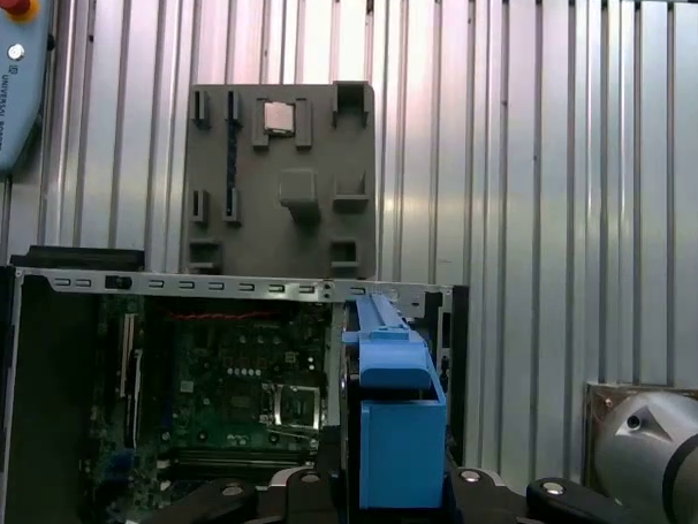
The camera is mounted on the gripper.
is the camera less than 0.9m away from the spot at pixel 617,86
Yes
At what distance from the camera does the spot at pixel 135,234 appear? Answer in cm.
Approx. 51.2cm
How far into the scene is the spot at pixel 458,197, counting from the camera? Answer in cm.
Approx. 52.4cm
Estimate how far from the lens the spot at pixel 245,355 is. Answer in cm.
Approx. 48.5cm
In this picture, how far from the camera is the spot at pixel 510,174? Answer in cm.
Approx. 52.8cm
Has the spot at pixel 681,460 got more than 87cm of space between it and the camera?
No
